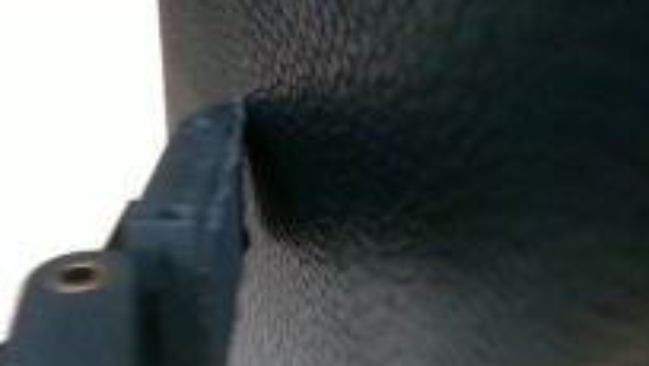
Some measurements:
proximity winner the grained pouch at <596, 52> vs pixel <144, 93>:
the grained pouch at <596, 52>
nearest pick (pixel <322, 265>, pixel <4, 97>):
pixel <322, 265>
nearer the camera, pixel <316, 4> or pixel <249, 109>:
pixel <316, 4>
pixel <376, 358> distance from viewpoint:
8 cm
